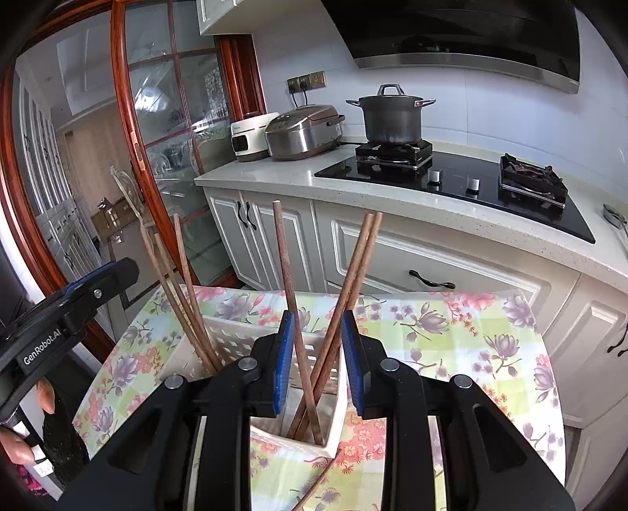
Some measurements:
Depth estimate for the floral tablecloth @ (451, 334), please.
Answer:
About 12.4 inches
Estimate how far the floral tablecloth @ (451, 334) lies from the point at (219, 216) in the physical scene.
Answer:
About 46.4 inches
How much distance separates the camera from the point at (504, 271)?
Answer:
About 16.5 inches
what is distance between the leaning chopsticks @ (353, 283) and the white slotted utensil basket @ (235, 338)
Answer:
About 5.1 inches
Determine whether the point at (385, 259) or the white slotted utensil basket @ (235, 338) is closer to the camera.
Answer:
The white slotted utensil basket @ (235, 338)
Could you check if the leaning chopsticks @ (353, 283) is closer to the camera than 10 inches? Return a boolean.
Answer:
True
Please tell me the depth of the point at (199, 331) as seen from the camera.
Answer:
About 8.1 inches
